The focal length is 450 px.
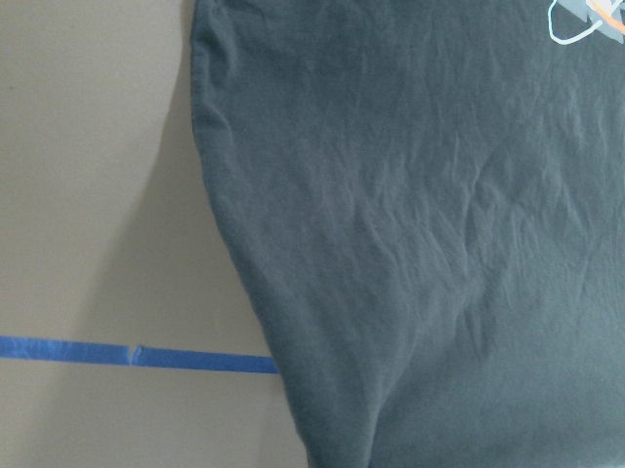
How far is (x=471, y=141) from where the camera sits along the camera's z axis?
0.321 metres

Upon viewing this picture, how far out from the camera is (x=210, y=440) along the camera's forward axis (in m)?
0.257

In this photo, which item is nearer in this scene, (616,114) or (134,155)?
(134,155)

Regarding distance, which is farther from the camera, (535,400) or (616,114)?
(616,114)

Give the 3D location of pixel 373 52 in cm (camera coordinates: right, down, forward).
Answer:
(3.6, -11.1, 27.4)

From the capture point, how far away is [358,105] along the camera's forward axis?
0.901 feet

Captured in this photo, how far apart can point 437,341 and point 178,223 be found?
0.182 m

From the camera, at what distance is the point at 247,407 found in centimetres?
26.6

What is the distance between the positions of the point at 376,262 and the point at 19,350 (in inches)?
7.42

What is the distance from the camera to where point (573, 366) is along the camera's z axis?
37.1 centimetres

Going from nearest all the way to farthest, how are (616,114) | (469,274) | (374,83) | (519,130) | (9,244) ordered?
(9,244) < (374,83) < (469,274) < (519,130) < (616,114)

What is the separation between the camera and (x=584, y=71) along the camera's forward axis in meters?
0.375

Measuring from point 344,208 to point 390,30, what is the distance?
0.369ft

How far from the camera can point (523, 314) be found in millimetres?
343

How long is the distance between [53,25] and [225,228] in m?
0.119

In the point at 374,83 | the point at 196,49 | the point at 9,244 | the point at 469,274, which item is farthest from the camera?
the point at 469,274

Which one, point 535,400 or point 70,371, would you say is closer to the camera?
point 70,371

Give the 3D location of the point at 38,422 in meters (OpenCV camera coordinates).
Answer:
(-0.130, 0.088, 0.213)

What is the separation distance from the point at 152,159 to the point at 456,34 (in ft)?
0.708

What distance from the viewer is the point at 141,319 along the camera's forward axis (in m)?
0.230

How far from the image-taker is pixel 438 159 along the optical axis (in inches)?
12.07

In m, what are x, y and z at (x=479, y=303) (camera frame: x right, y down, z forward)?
(0.117, 0.047, 0.321)

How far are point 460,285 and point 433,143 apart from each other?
0.098 metres
